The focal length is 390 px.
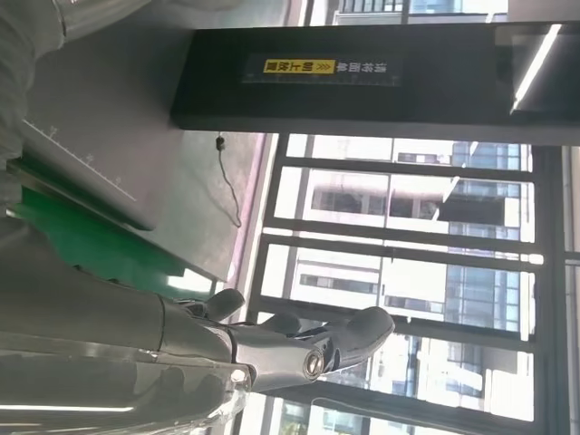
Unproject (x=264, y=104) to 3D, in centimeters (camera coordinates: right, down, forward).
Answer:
(-3.1, -13.4, 46.5)

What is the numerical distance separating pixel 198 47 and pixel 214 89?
73 millimetres

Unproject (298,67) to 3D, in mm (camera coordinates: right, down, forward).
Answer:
(10, -181, 472)

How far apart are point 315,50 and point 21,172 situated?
341mm

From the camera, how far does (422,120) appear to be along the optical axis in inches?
16.62

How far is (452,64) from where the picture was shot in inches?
17.01

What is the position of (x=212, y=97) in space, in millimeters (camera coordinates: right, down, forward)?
(-95, -147, 480)

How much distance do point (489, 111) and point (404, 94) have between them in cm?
9.0

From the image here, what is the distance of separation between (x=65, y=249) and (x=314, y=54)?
361 mm

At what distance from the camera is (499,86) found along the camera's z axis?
413mm

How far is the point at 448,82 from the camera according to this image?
0.427m

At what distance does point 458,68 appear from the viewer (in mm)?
430

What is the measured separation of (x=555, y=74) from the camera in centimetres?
40.6

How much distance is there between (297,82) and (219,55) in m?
0.114

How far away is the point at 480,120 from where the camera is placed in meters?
0.407

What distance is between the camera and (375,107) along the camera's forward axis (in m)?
0.436

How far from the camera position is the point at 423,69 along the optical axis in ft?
1.437
